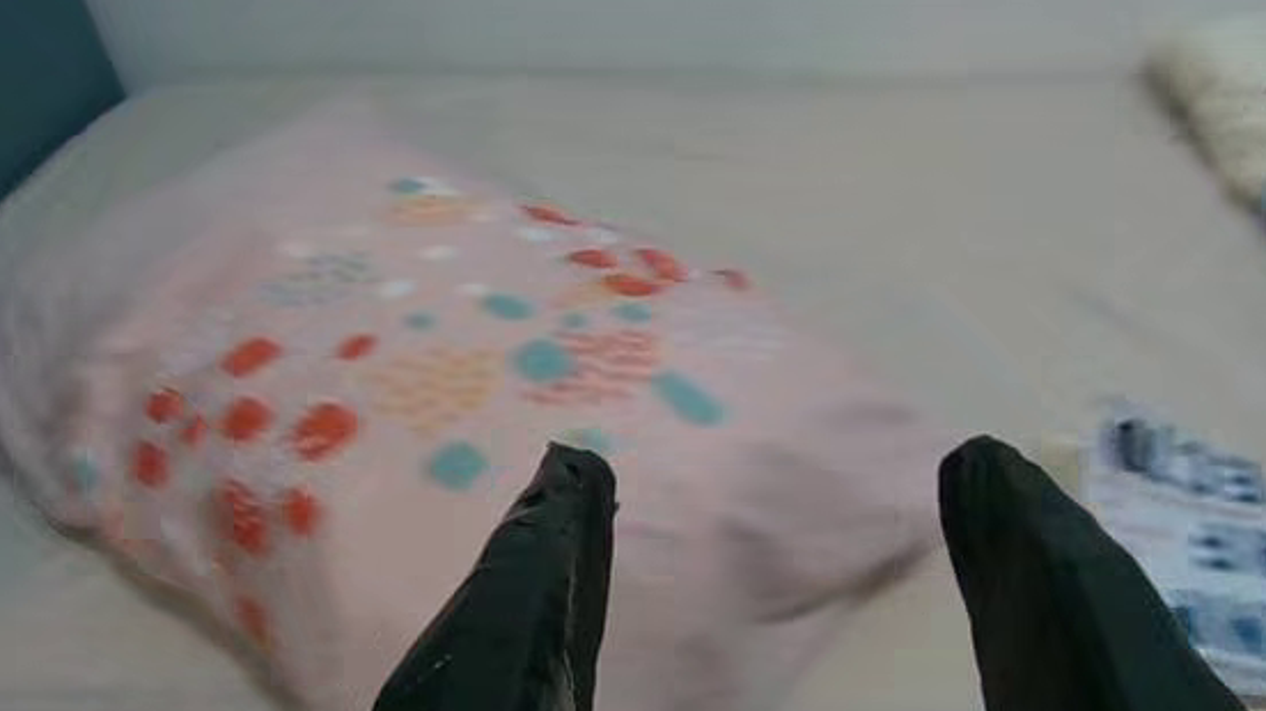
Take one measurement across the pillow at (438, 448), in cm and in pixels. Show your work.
True size ~ 31.9 cm
Edges: (257, 648), (632, 236)
Apparent size = sqrt((632 - 257)**2 + (648 - 236)**2) = 557 px
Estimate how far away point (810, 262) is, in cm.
83.7
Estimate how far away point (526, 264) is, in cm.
54.3
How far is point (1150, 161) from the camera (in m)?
0.95
